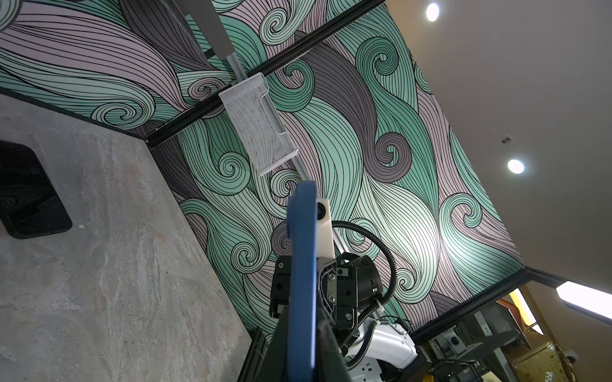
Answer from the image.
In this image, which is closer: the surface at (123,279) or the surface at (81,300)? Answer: The surface at (81,300)
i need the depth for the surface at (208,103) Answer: 75.8 cm
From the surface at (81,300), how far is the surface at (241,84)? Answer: 62.5 cm
